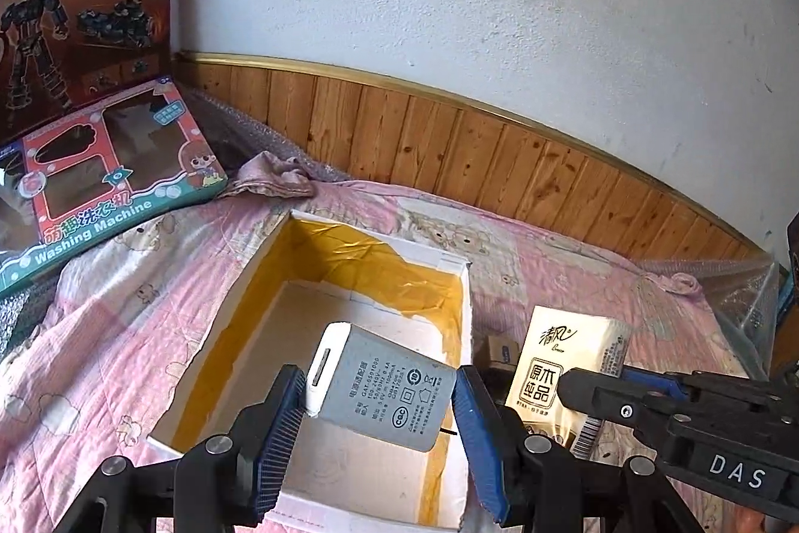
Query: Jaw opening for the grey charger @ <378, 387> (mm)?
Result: 29 millimetres.
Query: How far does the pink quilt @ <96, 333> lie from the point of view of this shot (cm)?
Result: 35.5 centimetres.
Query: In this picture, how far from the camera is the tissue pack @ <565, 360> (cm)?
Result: 15.4 centimetres.
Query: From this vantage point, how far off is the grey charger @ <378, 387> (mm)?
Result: 105 millimetres.
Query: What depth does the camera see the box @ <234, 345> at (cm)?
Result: 36.1 centimetres.
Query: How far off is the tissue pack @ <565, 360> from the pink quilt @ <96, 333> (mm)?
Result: 480 millimetres.
